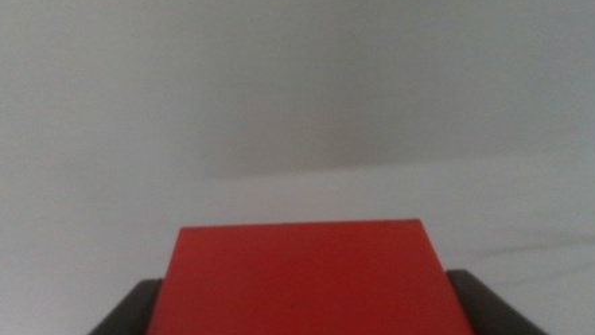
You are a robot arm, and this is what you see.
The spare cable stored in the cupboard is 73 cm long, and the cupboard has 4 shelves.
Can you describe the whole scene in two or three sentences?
A plain red shape with straight edges fills the lower middle of the view, with dark parts, probably the gripper's, showing on either side of it. Behind it is a blurry, pale grey background with a darker grey area towards the top and a faint shadow on the right.
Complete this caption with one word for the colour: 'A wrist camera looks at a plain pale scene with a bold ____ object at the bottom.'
Red
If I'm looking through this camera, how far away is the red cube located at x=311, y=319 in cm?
10 cm.
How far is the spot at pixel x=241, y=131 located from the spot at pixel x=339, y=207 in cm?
4 cm.
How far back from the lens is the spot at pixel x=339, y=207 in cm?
18 cm.
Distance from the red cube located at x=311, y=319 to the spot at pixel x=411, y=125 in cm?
9 cm.
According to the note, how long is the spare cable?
The spare cable is 73 cm long.
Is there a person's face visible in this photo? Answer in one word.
No
